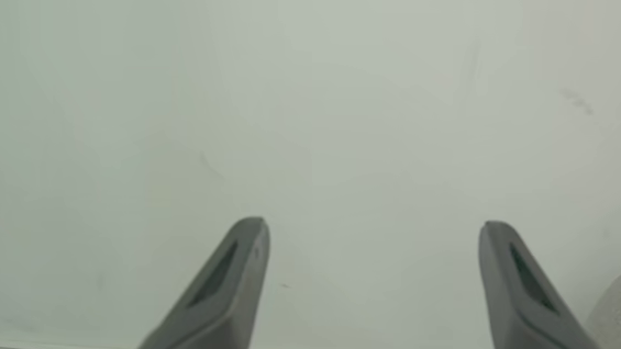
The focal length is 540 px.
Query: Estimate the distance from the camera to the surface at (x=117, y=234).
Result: In camera coordinates, the surface at (x=117, y=234) has a depth of 0.756 m.
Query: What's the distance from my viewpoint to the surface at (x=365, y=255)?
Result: The distance from the camera to the surface at (x=365, y=255) is 0.657 m.
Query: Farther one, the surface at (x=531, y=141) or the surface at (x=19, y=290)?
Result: Of the two, the surface at (x=531, y=141) and the surface at (x=19, y=290), the farther is the surface at (x=19, y=290).
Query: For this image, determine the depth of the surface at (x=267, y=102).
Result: In camera coordinates, the surface at (x=267, y=102) has a depth of 0.618 m.
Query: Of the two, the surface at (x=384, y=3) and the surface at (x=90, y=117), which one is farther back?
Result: Between the surface at (x=384, y=3) and the surface at (x=90, y=117), the one lying at greater depth is the surface at (x=90, y=117).
